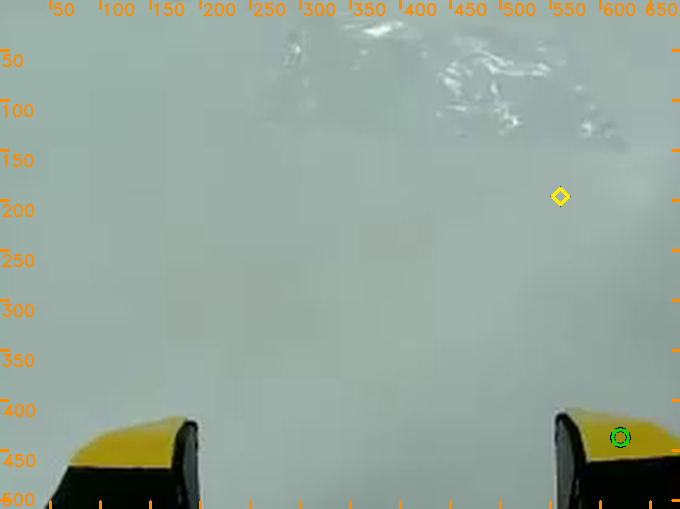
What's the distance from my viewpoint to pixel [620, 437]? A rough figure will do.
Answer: I'd say 0.09 m.
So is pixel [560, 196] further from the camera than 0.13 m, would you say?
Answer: yes
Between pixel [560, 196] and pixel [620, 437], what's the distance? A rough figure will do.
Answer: Roughly 0.21 m.
